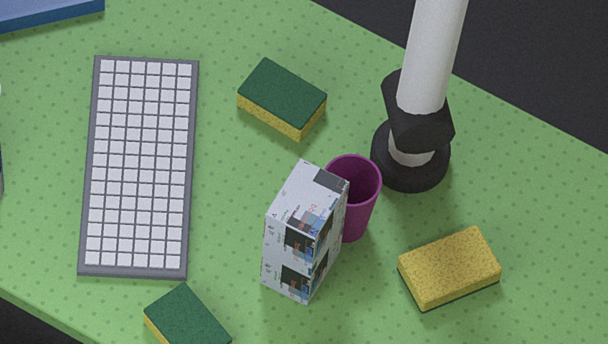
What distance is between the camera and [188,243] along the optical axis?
3.240 m

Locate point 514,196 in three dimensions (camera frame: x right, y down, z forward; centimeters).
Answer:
(25.5, 3.0, 330.8)

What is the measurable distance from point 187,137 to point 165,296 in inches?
8.89

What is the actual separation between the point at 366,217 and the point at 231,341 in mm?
218

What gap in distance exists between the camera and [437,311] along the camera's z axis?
322.7 cm

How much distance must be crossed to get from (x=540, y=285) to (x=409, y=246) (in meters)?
0.163

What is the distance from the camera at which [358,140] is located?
3.336m

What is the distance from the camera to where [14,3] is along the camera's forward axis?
133.97 inches

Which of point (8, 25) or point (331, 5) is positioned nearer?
point (8, 25)

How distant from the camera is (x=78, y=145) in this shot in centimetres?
331.2

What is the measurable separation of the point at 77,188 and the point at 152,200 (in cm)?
9.4

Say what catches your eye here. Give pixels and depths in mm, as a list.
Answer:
- cup (358, 193): 3253 mm

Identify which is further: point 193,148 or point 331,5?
point 331,5

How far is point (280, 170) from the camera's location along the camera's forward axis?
10.858 ft

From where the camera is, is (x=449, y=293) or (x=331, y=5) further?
(x=331, y=5)

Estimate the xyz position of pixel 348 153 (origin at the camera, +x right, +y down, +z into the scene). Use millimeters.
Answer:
(55, -22, 3326)

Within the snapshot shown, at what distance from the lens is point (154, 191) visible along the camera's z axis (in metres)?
3.270

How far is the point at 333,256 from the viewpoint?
323.6 centimetres
